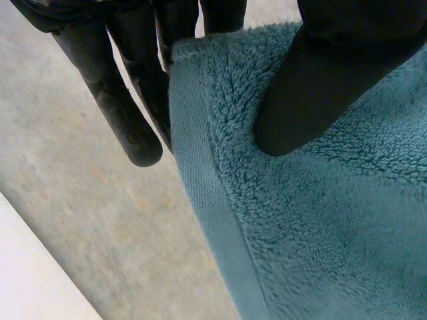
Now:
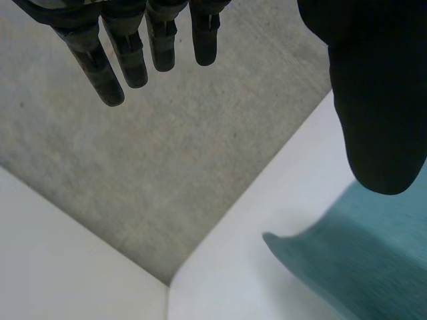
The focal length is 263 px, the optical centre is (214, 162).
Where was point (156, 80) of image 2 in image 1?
[195, 223]
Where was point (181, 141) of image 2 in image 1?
[207, 273]
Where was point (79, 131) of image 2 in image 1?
[131, 255]
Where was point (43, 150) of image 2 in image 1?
[101, 266]
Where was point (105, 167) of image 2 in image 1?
[144, 287]
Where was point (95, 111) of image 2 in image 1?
[145, 242]
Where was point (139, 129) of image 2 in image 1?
[176, 259]
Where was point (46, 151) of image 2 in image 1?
[103, 267]
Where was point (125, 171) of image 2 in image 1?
[159, 292]
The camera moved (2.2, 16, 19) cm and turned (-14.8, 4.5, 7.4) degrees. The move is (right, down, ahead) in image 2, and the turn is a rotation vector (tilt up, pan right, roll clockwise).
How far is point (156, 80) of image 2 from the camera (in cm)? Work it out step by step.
In image 1: (195, 223)
Lens distortion: small
Corrected for the turn = (195, 223) rotated by (14.8, -4.5, -7.4) degrees = (178, 158)
Disparity in y = 158 - 80 = 78 px
Pixels from centre = 158 - 162 = -4 px
Depth = (focal length * move down - pixels from centre * move ahead) / disparity = (263 * 16 - (-4) * 19) / 78 = (4208 - (-76)) / 78 = 4284 / 78 = 54.9 cm
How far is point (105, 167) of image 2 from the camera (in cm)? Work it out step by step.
In image 1: (144, 287)
Lens distortion: small
Corrected for the turn = (144, 287) rotated by (14.8, -4.5, -7.4) degrees = (140, 222)
Disparity in y = 222 - 167 = 55 px
Pixels from centre = 222 - 162 = 60 px
Depth = (focal length * move down - pixels from centre * move ahead) / disparity = (263 * 16 - 60 * 19) / 55 = (4208 - 1140) / 55 = 3068 / 55 = 55.8 cm
